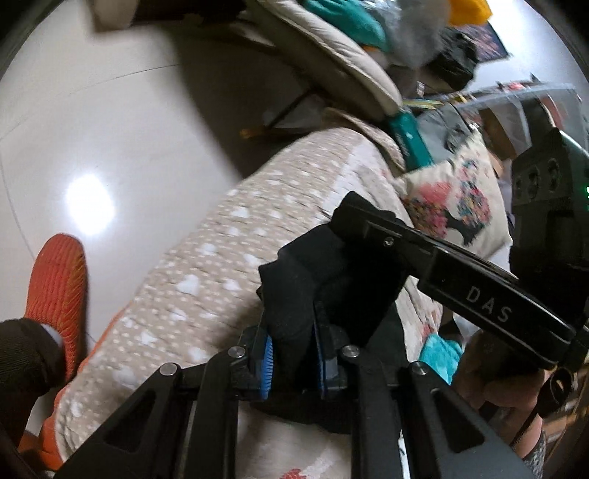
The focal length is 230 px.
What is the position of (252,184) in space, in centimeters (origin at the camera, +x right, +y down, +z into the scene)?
(-5.0, -7.8, 26.6)

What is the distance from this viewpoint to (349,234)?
132mm

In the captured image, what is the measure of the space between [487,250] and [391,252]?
2.292 ft

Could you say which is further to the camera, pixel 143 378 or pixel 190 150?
pixel 190 150

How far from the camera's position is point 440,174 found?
18.04 inches

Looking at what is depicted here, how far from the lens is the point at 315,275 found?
13.7cm

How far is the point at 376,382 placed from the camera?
0.195 ft

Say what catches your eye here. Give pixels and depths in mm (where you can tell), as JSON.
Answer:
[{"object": "quilt", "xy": [206, 280], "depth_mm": 172}, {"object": "black pants", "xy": [302, 291]}, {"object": "orange slipper", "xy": [59, 291]}]

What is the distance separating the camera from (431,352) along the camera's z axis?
45.1cm

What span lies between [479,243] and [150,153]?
919 mm

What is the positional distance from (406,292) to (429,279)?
41.0 cm

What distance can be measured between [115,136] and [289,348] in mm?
588

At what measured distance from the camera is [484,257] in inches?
21.18

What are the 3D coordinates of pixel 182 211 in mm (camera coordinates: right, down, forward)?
(-266, -86, 490)

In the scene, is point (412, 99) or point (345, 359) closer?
point (345, 359)

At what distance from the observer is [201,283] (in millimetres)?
169

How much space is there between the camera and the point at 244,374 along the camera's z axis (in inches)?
2.67

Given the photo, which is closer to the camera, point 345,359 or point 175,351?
point 345,359
